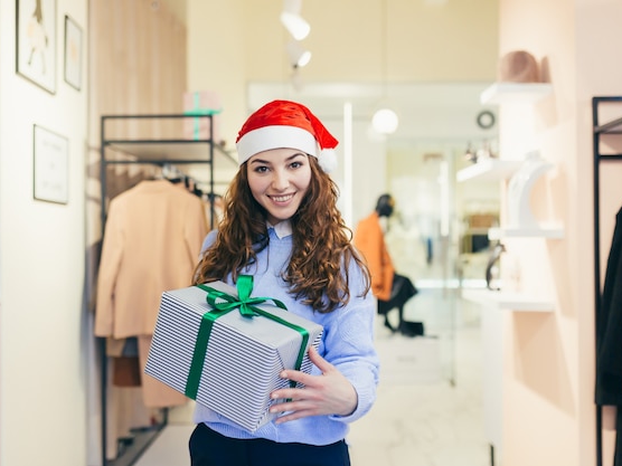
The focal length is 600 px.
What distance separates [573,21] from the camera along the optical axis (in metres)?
2.20

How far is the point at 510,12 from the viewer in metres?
3.01

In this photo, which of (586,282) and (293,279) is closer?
(293,279)

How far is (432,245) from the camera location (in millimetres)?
7052

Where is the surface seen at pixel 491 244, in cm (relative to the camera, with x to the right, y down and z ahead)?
(220, 14, 733)

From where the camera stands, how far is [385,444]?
3544 millimetres

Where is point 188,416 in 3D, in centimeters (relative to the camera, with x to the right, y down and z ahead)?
(-84, 126, 414)

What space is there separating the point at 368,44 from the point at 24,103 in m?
3.56

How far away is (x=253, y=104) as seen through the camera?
219 inches

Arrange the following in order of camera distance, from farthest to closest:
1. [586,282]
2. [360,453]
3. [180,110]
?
[180,110] > [360,453] > [586,282]

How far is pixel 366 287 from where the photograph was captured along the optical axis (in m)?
1.25

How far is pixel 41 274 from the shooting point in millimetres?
2465

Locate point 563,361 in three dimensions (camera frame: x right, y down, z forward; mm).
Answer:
(974, 497, 2321)

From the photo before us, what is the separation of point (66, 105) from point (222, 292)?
6.56 feet

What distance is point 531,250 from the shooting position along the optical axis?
2.70 metres

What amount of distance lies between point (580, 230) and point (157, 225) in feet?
6.39

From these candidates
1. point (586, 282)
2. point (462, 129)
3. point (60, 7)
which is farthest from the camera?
point (462, 129)

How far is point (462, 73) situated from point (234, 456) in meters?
4.69

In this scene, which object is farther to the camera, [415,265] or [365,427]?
[415,265]

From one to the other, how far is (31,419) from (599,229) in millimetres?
2261

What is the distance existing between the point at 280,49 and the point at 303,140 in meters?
4.26

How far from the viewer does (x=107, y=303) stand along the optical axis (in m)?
2.90

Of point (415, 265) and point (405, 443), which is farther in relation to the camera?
point (415, 265)
